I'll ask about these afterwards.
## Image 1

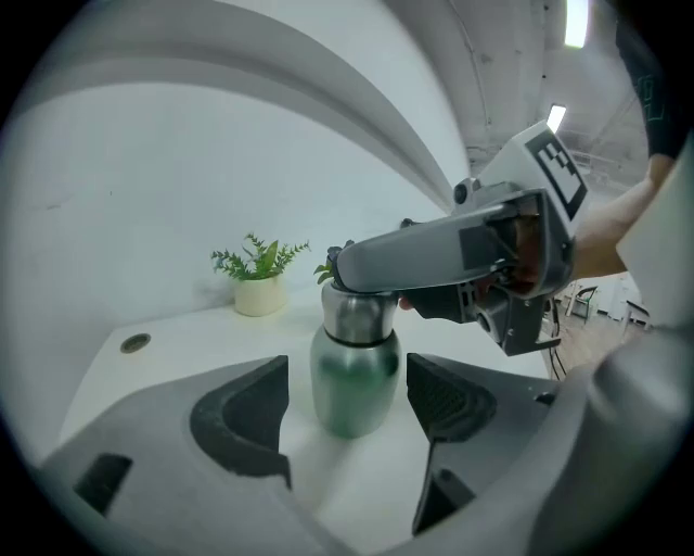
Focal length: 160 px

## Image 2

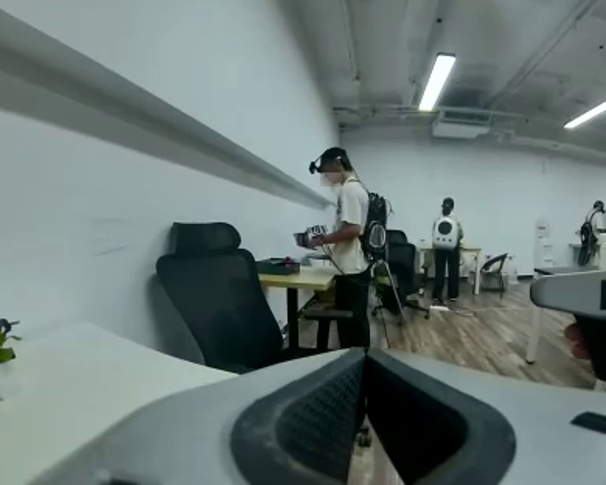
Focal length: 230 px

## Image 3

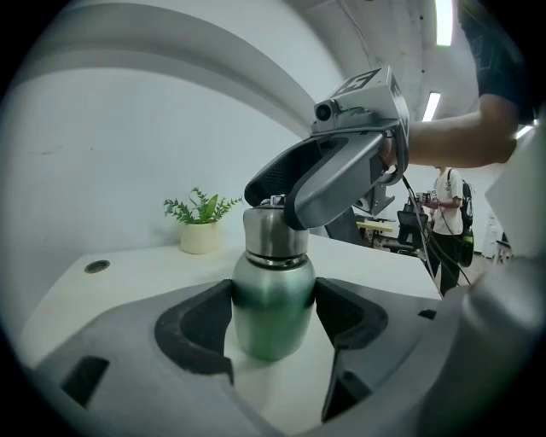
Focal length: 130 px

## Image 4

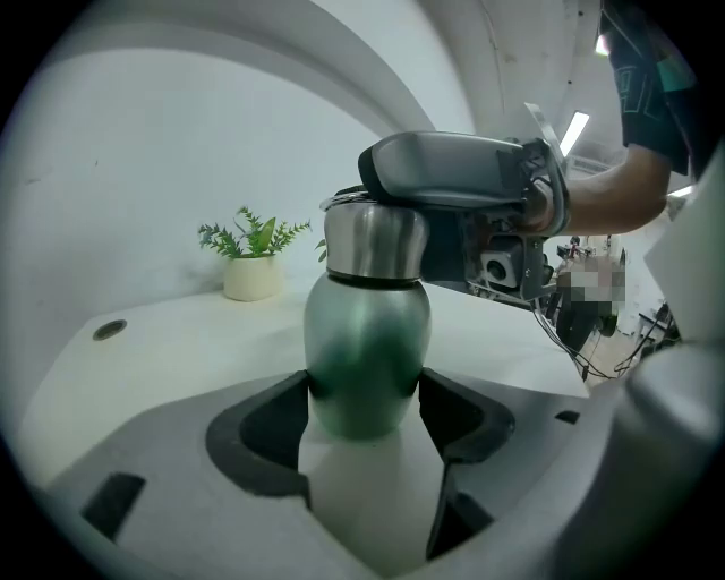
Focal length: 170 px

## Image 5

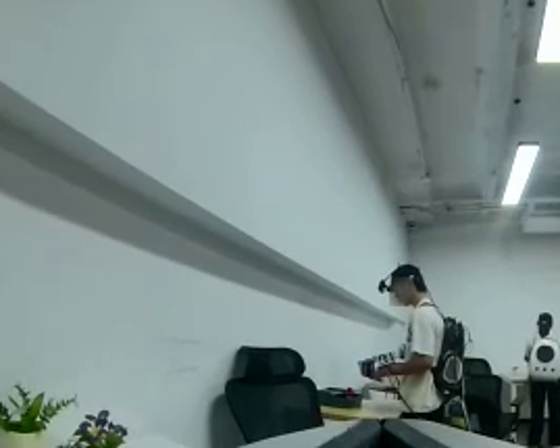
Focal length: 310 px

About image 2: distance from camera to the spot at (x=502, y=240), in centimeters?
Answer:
330.6 cm
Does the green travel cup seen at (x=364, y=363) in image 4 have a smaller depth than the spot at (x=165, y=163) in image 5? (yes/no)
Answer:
yes
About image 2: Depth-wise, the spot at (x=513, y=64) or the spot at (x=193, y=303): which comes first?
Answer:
the spot at (x=193, y=303)
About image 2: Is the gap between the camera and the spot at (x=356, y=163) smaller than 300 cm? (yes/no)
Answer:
no
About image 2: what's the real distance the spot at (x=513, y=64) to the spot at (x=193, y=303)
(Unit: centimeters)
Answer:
422.9 cm
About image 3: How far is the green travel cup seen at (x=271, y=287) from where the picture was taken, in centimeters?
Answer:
6.7 cm
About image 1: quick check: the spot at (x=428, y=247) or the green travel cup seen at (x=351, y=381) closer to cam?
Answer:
the spot at (x=428, y=247)
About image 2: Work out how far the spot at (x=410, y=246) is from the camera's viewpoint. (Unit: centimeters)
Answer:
210.0 cm
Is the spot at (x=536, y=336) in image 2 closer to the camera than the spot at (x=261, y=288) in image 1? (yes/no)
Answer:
no
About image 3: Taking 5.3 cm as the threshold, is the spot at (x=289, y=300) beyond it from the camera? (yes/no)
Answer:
yes
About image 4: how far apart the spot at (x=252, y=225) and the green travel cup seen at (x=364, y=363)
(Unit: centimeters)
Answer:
34.7 cm
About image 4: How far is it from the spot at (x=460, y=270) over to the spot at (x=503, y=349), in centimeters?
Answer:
16.3 cm
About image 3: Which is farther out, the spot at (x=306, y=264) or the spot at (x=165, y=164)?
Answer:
the spot at (x=165, y=164)
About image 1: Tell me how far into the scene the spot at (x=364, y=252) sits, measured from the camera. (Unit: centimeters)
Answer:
7.8 cm
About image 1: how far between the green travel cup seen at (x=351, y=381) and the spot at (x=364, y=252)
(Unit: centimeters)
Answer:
7.7 cm
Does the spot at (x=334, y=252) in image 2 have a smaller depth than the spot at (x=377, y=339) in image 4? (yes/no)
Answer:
no
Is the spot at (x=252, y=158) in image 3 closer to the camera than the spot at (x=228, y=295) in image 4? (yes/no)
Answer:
no
